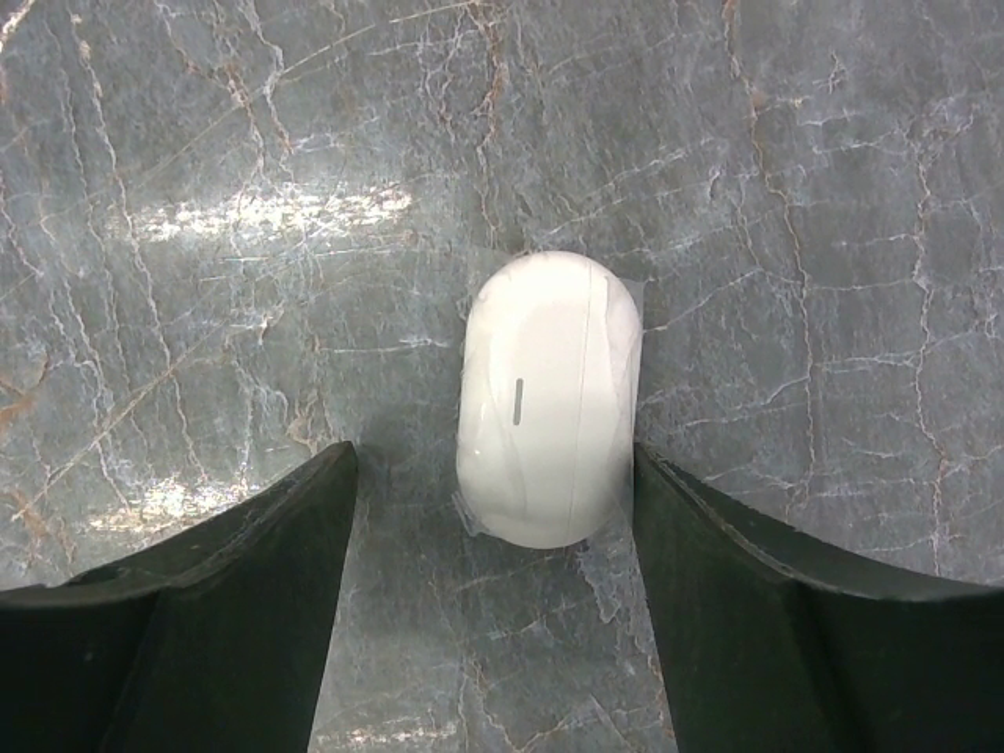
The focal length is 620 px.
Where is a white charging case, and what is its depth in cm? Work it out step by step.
Position in the image: (552, 349)
Opposite edges: (536, 548), (560, 251)
Apparent span = √((560 - 536)² + (548 - 251)²) = 298 px
Physical span ≈ 6.7 cm
Distance from the camera = focal length · physical span / apparent span = 620 · 6.7 / 298 = 13.9 cm
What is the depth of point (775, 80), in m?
0.153
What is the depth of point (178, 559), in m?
0.083
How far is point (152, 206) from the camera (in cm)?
14.9
